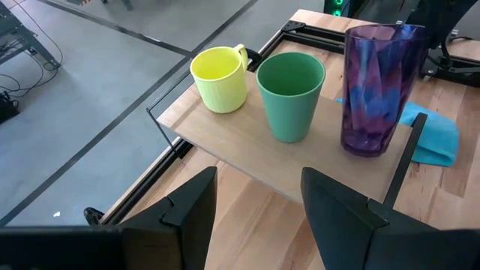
- Suppose the image is mirrored across its horizontal midline. Is the purple tumbler then right or left of centre?
- Right
- Should a gripper that must stay clear of the purple tumbler avoid moving right from the green cup, as seen by the camera?
- Yes
- With one ping from a sonar on the camera, would it pick up the echo off the purple tumbler after the one off the green cup?
- No
